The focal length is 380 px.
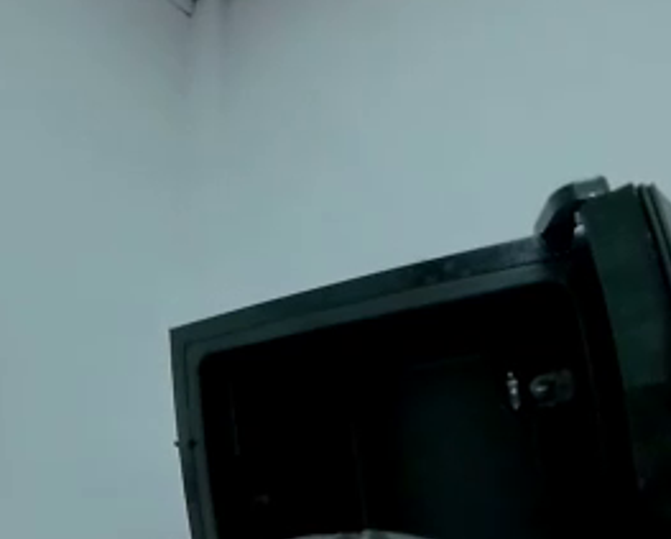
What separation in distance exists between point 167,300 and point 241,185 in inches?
15.85

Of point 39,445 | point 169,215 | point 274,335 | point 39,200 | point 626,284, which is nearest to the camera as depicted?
point 626,284

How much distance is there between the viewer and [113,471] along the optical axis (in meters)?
0.776

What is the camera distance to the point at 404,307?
27.4 centimetres

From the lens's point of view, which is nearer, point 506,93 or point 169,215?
point 506,93

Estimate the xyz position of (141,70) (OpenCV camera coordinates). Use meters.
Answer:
(-0.671, -0.706, 1.245)

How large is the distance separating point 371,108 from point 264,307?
849 mm

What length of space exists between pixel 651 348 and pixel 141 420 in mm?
1047

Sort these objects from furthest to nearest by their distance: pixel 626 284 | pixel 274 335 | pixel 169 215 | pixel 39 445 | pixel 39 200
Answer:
pixel 169 215, pixel 39 200, pixel 39 445, pixel 274 335, pixel 626 284

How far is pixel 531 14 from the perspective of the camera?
34.26 inches

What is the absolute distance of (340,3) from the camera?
1.188m

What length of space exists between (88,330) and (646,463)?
3.430 feet

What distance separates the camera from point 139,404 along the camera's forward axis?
35.53 inches

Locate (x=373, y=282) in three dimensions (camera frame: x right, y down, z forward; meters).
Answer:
(0.029, 0.009, 0.288)

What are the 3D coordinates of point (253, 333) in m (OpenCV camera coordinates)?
(-0.070, 0.053, 0.322)

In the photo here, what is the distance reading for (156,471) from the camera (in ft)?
2.851

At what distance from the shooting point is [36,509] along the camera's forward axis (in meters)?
0.599

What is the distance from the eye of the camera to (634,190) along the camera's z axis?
0.178 m

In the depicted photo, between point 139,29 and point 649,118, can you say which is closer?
point 649,118

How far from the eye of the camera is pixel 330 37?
1163mm

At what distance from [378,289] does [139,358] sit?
891 millimetres

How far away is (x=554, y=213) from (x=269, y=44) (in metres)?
1.357

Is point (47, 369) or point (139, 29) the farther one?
point (139, 29)
